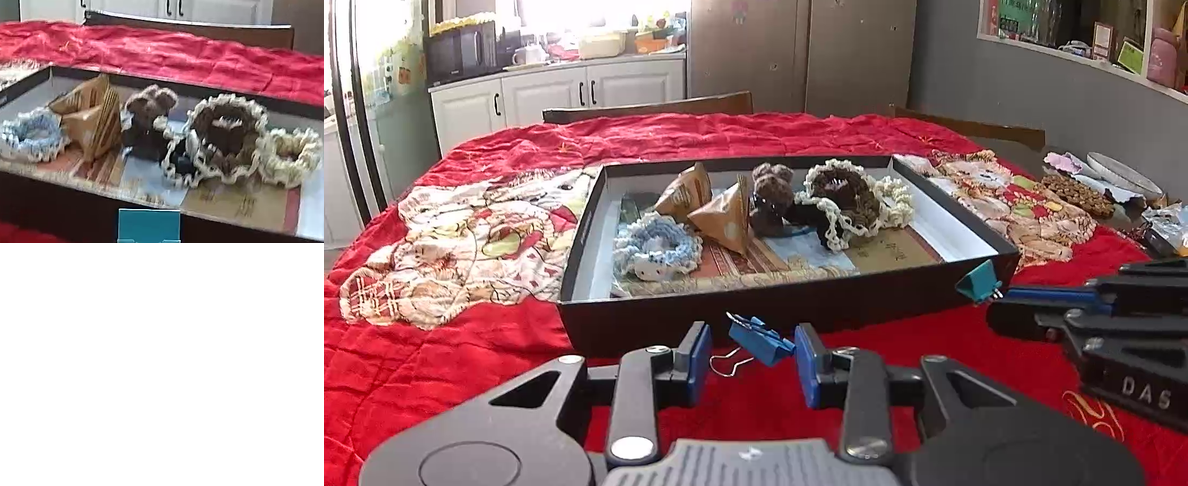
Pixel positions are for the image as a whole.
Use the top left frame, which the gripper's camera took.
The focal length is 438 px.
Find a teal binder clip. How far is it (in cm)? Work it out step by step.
Pixel: (148, 225)
Edges: (117, 227), (179, 229)
Apparent span = sqrt((179 - 117)^2 + (229 - 227)^2) = 62 px
Real span: about 2.3 cm
Depth = focal length * real span / apparent span = 438 * 2.3 / 62 = 16.2 cm
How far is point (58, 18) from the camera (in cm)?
216.7
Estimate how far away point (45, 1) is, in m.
2.15
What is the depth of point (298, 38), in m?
1.42
